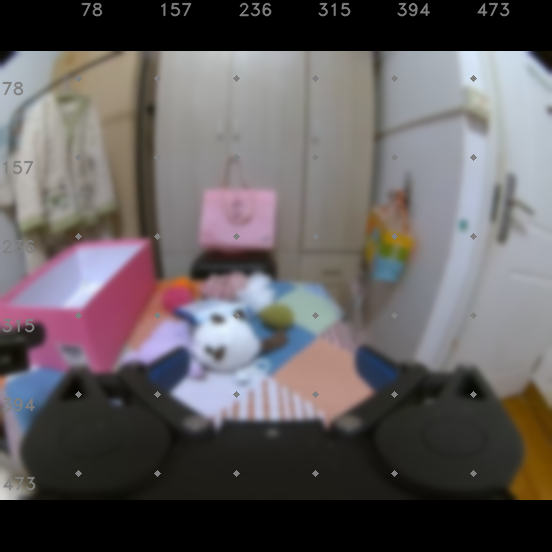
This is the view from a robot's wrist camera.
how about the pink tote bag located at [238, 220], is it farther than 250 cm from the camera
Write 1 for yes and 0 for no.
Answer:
0
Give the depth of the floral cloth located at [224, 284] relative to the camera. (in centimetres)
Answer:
Around 48.3 cm.
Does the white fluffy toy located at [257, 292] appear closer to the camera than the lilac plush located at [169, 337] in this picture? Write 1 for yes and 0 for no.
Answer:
0
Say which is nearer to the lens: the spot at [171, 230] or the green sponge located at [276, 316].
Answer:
The green sponge located at [276, 316].
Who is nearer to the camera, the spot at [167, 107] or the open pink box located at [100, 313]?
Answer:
The open pink box located at [100, 313].
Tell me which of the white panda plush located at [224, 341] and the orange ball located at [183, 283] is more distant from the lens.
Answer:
The orange ball.
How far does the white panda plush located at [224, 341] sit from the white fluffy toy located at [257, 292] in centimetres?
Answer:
Around 15.9 cm.
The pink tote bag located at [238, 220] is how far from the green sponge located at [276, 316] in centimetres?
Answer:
Around 75.9 cm.
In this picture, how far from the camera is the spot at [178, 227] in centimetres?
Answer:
Around 115.6 cm.
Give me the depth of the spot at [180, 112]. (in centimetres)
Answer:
Around 91.7 cm.
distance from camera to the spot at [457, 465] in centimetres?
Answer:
Around 3.2 cm.
